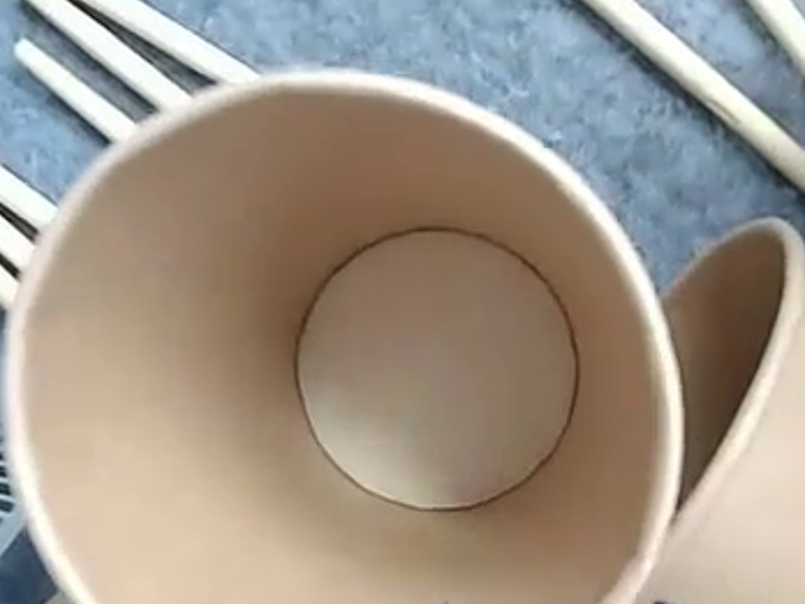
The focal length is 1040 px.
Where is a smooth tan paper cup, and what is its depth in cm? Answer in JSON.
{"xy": [338, 380], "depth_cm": 19.9}
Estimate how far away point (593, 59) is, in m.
0.198
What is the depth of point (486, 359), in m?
0.199
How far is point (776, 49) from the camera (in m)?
0.197
